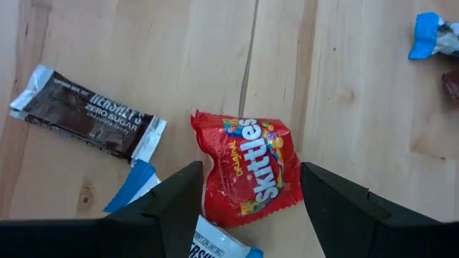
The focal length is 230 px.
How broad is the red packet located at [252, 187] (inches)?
My estimate is 2.0 in.
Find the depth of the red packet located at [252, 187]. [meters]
Somewhere near 0.128 m.
